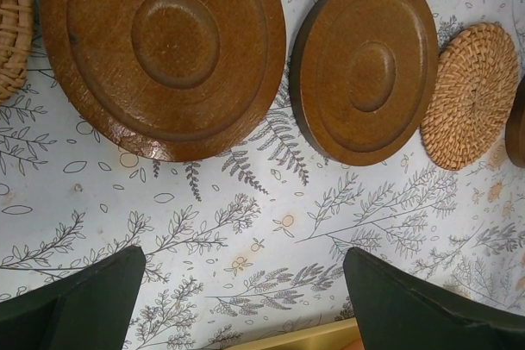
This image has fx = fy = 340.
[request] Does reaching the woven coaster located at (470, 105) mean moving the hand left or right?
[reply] Easy: right.
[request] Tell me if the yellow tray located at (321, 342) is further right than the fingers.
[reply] yes
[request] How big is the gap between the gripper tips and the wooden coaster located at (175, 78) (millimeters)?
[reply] About 87 millimeters straight-line.
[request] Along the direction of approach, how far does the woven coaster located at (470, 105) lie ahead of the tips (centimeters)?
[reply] It's 14.4 centimeters.
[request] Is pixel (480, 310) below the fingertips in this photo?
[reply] Yes.
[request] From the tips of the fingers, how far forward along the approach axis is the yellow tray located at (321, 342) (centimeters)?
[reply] 1.0 centimeters in the pointing direction.
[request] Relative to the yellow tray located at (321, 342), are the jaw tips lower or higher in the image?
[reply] In the image, the jaw tips appear higher than the yellow tray located at (321, 342).
